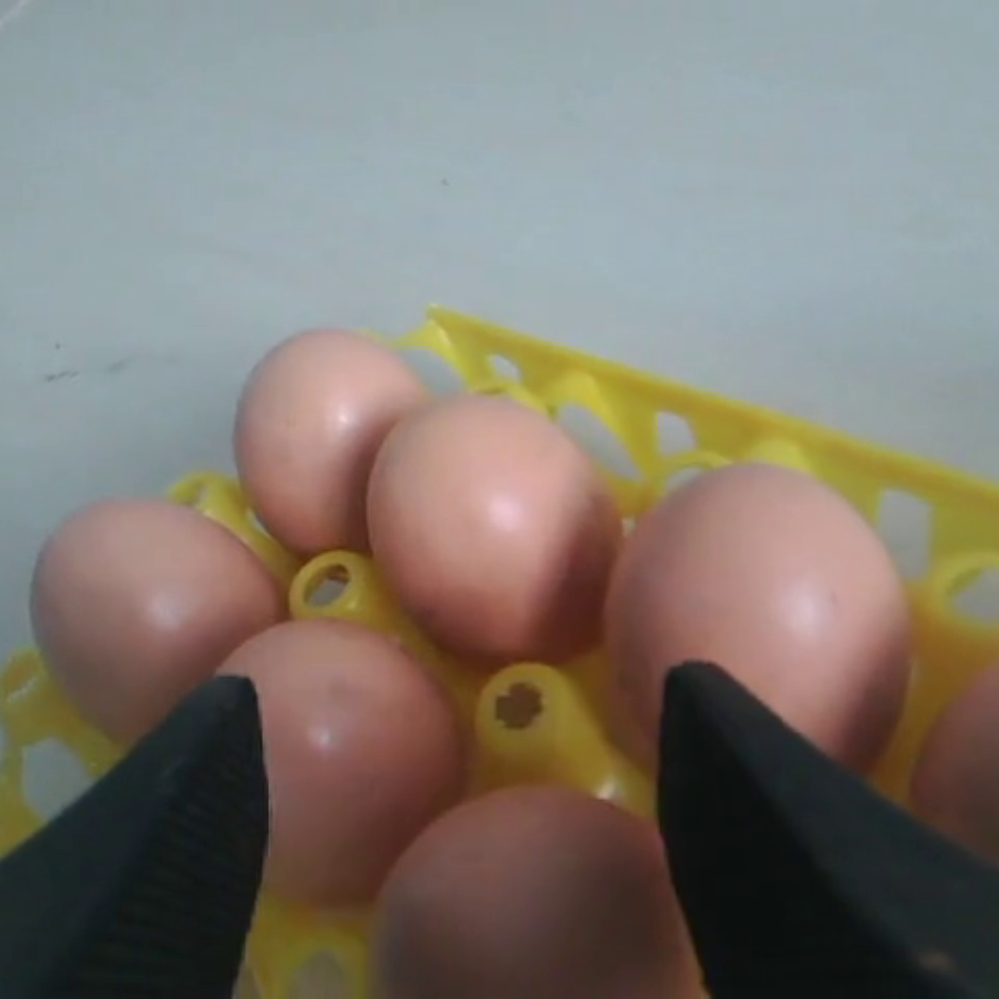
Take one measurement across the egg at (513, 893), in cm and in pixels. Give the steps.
Real span ~ 3.4 cm
Edges: (383, 893), (673, 893)
Span in the image = 673 - 383 = 290 px
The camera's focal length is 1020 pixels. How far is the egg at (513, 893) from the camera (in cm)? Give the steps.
Depth = focal length * real span / span in the image = 1020 * 3.4 / 290 = 12.0 cm
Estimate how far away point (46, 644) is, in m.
0.181
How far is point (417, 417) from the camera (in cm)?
16.5
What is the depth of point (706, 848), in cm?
10.3
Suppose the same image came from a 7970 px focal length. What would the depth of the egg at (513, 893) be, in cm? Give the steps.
Depth = focal length * real span / span in the image = 7970 * 3.4 / 290 = 93.4 cm
